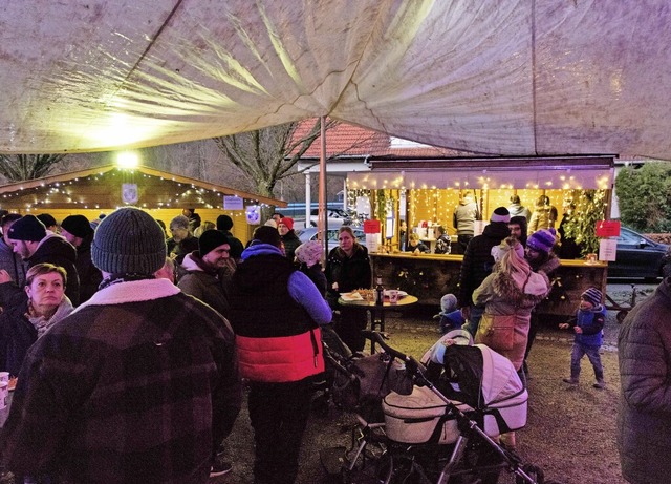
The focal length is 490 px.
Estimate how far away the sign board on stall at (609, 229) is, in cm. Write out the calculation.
Opposite edges: (595, 228), (620, 228)
Actual size ≈ 41.3 cm
Apparent size = 620 − 595 = 25 px
Distance from the camera = focal length × actual size / apparent size = 490 × 41.3 / 25 = 809.5 cm
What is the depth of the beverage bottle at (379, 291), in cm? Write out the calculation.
Opposite edges: (379, 276), (380, 306)
Actual size ≈ 37.9 cm
Apparent size = √((380 − 379)² + (306 − 276)²) = 30 px
Distance from the camera = focal length × actual size / apparent size = 490 × 37.9 / 30 = 619.0 cm
